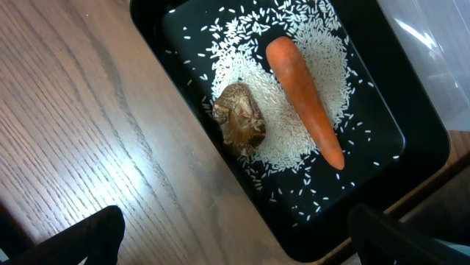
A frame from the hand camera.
To tow the shallow black tray located at 402,121 further from the centre of the photo, which side of it should the rope be tied to, left or right?
Answer:
right
To place a caption next to the smooth tapered orange carrot outside the gap between the smooth tapered orange carrot and the gripper, should it sit to the left or right of the smooth tapered orange carrot?
Answer:
right
If the goal is to get the shallow black tray located at 402,121 farther from the photo's vertical midline, should I tap its left or right side?
Answer:
left
